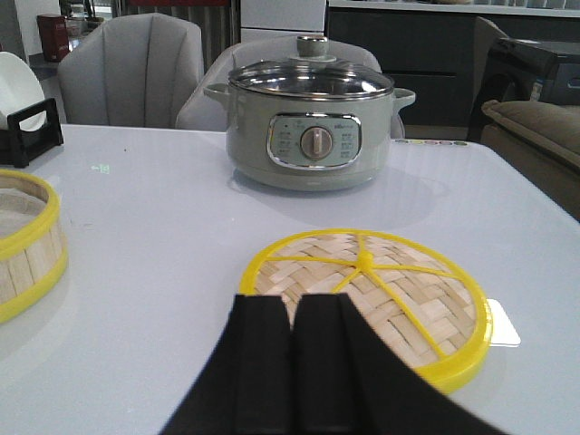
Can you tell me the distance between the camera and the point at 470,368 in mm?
322

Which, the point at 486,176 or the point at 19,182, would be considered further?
the point at 486,176

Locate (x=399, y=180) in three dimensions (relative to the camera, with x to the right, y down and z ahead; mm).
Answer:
(172, -40, 687)

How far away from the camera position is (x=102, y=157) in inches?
28.46

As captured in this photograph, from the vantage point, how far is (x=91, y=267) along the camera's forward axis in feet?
1.455

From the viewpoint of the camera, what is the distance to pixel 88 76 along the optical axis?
4.842ft

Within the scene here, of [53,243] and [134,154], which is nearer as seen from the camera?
[53,243]

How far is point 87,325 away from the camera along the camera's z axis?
0.369m

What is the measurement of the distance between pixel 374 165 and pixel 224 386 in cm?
55.9

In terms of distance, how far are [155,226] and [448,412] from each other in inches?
19.27

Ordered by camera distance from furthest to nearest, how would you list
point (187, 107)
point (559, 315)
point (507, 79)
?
point (507, 79) > point (187, 107) > point (559, 315)

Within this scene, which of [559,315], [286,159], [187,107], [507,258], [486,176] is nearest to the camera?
[559,315]

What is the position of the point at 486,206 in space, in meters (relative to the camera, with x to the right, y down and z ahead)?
(0.273, -0.001, 0.615)

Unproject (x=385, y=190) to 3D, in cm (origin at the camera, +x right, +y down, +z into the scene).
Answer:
(14.3, -2.4, 64.9)

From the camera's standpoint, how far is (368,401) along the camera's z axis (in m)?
0.072

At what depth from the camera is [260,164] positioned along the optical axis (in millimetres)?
595

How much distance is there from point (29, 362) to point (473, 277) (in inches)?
15.81

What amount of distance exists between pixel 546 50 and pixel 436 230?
5.103 feet

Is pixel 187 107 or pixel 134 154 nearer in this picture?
pixel 134 154

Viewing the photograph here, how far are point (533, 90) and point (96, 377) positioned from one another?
1854mm

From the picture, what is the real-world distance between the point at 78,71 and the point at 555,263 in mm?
1451

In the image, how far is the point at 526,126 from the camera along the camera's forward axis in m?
1.400

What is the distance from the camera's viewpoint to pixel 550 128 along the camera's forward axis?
4.263ft
